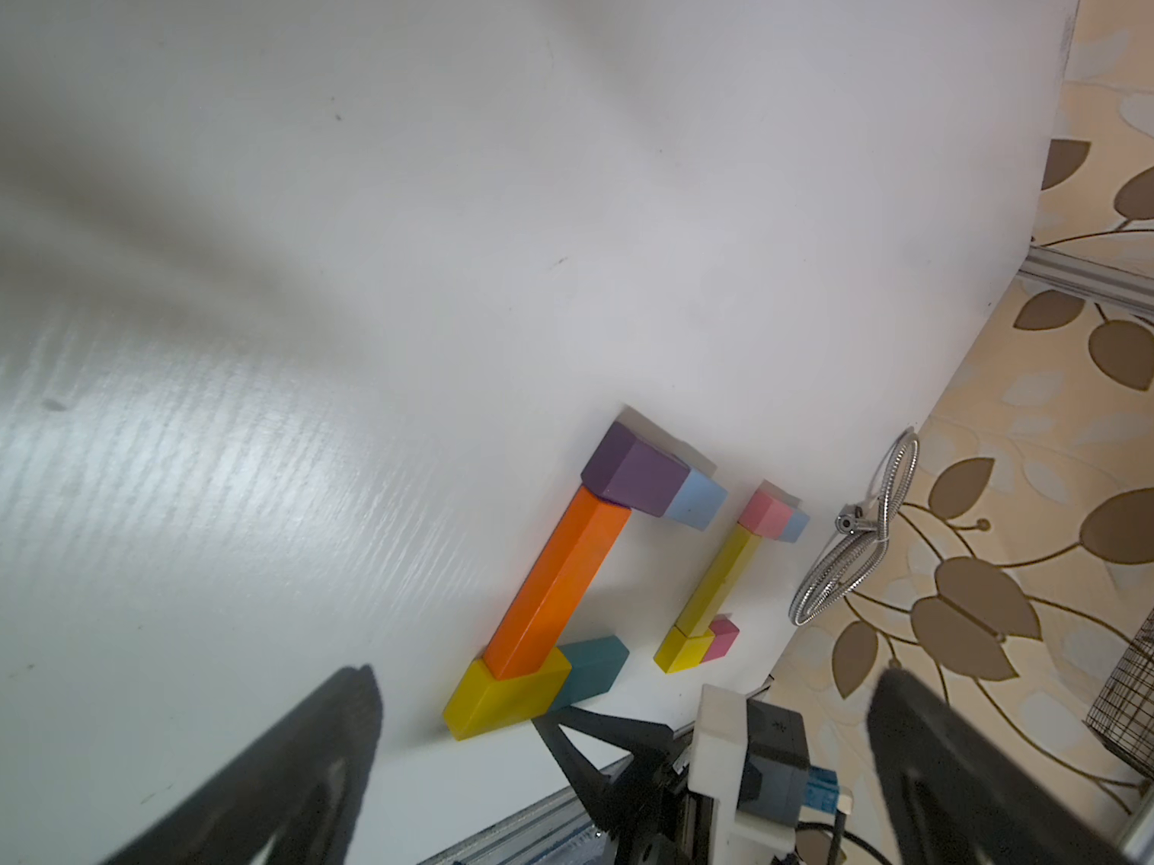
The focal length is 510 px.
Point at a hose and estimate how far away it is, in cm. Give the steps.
Pixel: (837, 571)
Endpoints: (816, 616), (916, 438)
Size in the image = √((916 − 816)² + (616 − 438)²) = 204 px
Physical size ≈ 26.8 cm
Depth = focal length × physical size ÷ size in the image = 510 × 26.8 ÷ 204 = 67.0 cm
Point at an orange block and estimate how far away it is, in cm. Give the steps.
Pixel: (593, 520)
Endpoints: (501, 679), (604, 501)
Size in the image = √((604 − 501)² + (679 − 501)²) = 206 px
Physical size ≈ 9.0 cm
Depth = focal length × physical size ÷ size in the image = 510 × 9.0 ÷ 206 = 22.3 cm
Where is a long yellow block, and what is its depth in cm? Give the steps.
Pixel: (741, 543)
Endpoints: (687, 635), (748, 531)
Size in the image = √((748 − 687)² + (635 − 531)²) = 121 px
Physical size ≈ 8.6 cm
Depth = focal length × physical size ÷ size in the image = 510 × 8.6 ÷ 121 = 36.2 cm
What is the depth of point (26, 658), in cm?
11.5
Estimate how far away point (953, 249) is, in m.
0.460
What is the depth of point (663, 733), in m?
0.295
